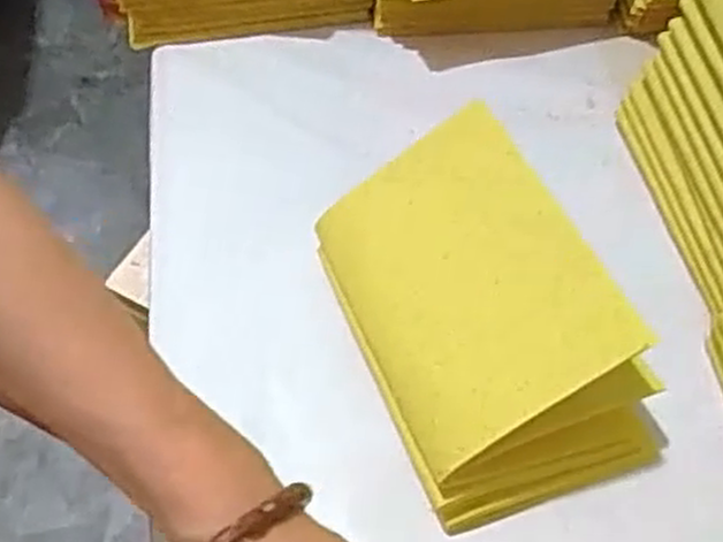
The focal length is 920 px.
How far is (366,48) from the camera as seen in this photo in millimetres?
625

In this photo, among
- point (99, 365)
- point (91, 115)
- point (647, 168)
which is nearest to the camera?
point (99, 365)

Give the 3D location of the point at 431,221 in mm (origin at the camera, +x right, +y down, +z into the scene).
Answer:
(35, -25, 465)

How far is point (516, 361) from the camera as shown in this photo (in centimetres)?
40.7

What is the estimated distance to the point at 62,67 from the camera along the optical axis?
1.953 metres

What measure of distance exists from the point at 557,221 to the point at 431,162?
7.9cm

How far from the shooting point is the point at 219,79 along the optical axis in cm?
62.4

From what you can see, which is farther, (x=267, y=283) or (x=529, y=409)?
(x=267, y=283)

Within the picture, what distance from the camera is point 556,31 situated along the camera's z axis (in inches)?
25.65

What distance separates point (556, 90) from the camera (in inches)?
24.13

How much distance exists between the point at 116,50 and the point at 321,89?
54.67 inches

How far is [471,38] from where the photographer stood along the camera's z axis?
0.647m

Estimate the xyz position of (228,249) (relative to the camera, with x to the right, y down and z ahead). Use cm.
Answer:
(-9.0, -1.5, 62.3)

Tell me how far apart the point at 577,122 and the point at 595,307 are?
23.4 cm

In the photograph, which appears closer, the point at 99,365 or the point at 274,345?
the point at 99,365

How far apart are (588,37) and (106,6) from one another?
59.33 inches

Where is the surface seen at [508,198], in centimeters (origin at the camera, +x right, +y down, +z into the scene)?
(7.1, -3.5, 44.5)

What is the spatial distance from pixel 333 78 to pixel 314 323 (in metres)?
0.165

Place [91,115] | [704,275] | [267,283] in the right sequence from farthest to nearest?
[91,115]
[267,283]
[704,275]

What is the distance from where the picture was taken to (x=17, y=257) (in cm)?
32.5

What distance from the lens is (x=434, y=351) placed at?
439 millimetres

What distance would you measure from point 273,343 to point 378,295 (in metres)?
0.167
